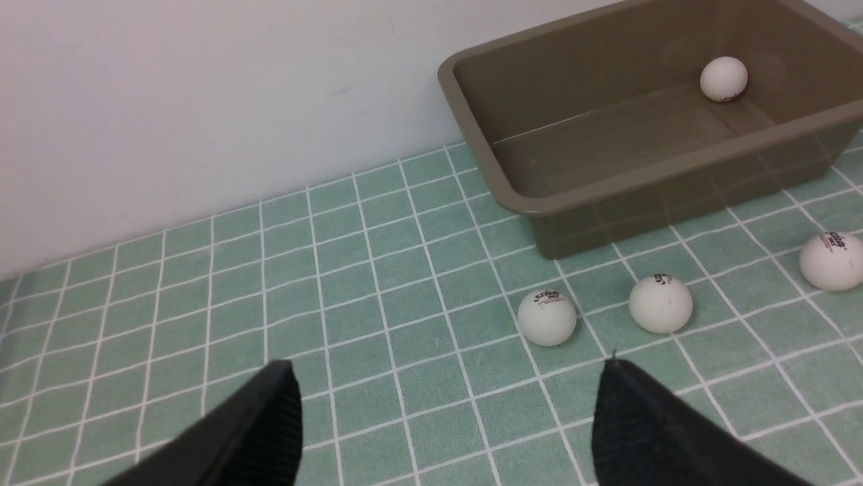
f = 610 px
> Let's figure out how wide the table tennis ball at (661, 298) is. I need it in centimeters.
3.9
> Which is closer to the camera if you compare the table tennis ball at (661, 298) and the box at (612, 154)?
table tennis ball
